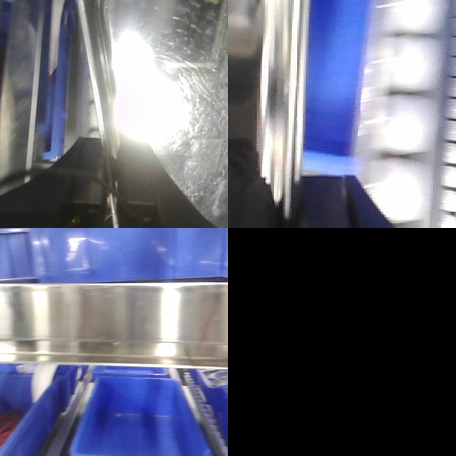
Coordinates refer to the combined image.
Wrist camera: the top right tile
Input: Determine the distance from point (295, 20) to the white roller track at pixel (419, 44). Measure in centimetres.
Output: 17.7
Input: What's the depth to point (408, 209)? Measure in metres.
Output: 0.310
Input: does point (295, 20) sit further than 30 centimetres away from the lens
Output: no
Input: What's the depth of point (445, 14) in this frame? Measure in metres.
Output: 0.324
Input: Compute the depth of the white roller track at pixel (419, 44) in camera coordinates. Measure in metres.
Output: 0.315
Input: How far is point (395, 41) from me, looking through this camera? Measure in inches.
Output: 12.4
